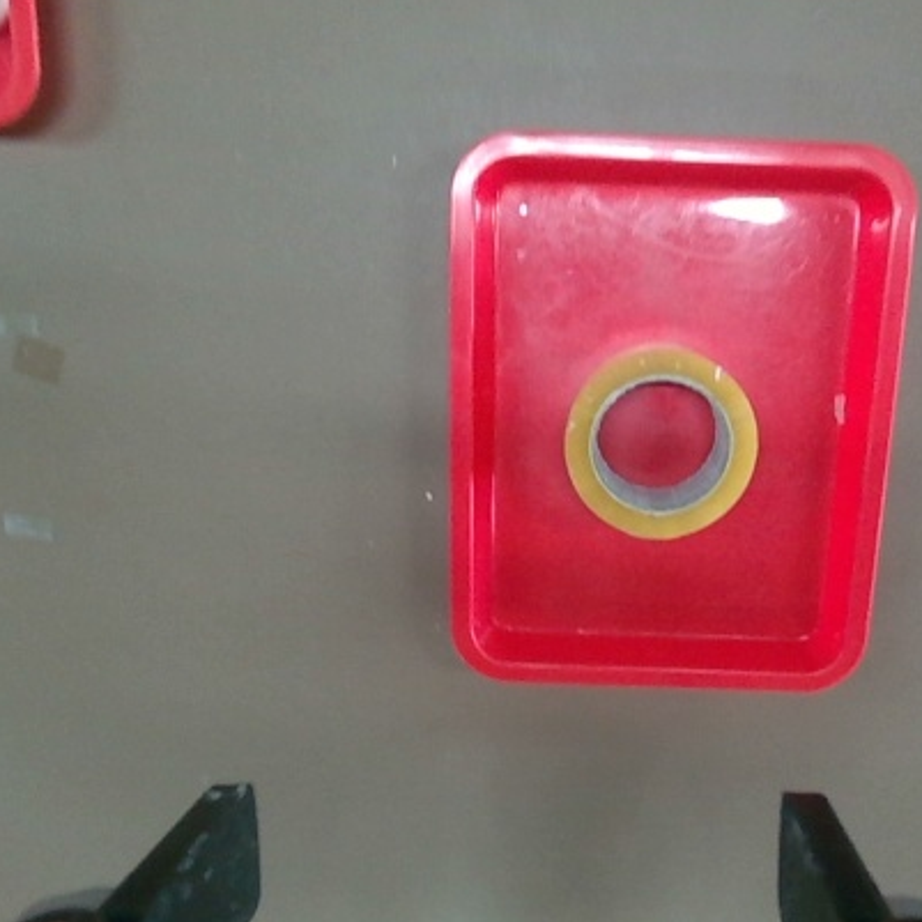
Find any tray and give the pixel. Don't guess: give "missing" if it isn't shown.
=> <497, 621>
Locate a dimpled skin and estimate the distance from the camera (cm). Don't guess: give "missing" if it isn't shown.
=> missing
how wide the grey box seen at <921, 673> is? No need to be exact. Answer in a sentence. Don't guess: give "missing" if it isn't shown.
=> missing
